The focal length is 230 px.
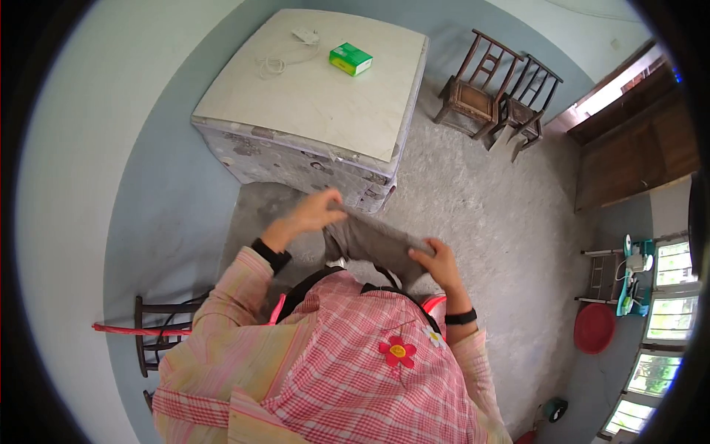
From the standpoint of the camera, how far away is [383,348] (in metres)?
0.217

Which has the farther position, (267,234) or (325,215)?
(325,215)

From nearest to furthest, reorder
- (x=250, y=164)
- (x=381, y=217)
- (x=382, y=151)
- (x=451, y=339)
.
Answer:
(x=451, y=339) → (x=382, y=151) → (x=250, y=164) → (x=381, y=217)

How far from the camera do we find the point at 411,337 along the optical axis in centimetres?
24.7

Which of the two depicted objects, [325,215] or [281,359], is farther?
[325,215]

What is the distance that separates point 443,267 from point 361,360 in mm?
292

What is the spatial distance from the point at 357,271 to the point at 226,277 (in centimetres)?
101.7

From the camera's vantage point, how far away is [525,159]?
1.546 meters

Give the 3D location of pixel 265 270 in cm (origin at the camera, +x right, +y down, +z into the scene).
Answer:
(-16.7, 8.3, 37.4)

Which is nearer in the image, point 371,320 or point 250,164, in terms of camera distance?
point 371,320

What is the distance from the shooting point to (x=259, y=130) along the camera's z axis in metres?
0.665

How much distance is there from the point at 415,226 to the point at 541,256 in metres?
1.201

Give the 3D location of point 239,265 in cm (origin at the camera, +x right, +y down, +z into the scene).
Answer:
(-20.8, 7.1, 34.8)

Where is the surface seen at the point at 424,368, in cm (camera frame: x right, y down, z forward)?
(7.2, 16.1, 20.9)

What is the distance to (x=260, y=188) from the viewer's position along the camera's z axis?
4.196 ft

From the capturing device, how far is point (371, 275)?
1323 mm

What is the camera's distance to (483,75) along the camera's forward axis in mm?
1115

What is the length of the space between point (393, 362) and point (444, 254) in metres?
0.291

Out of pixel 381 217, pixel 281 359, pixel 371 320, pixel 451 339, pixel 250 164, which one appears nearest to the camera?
pixel 281 359

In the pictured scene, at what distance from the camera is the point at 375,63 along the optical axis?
733mm

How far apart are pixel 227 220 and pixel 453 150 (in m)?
1.563

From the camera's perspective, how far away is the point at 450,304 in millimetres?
412

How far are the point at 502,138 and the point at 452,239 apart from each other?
0.877 meters
